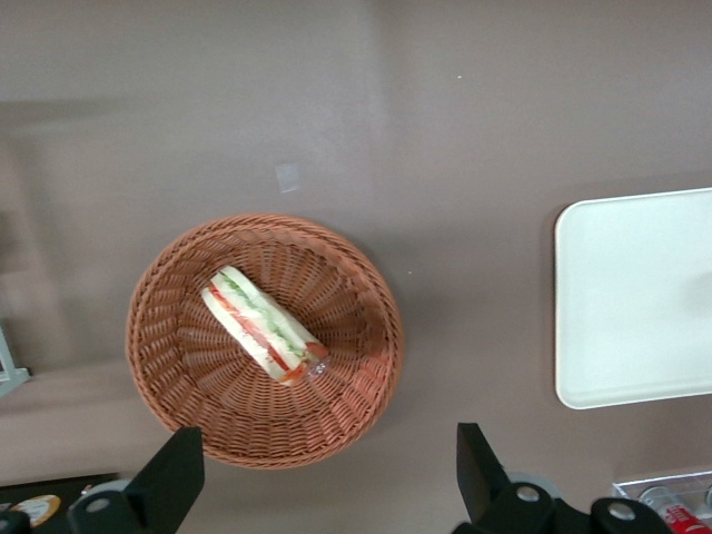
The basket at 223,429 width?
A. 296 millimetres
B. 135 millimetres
A
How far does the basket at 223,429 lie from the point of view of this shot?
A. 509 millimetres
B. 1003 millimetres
A
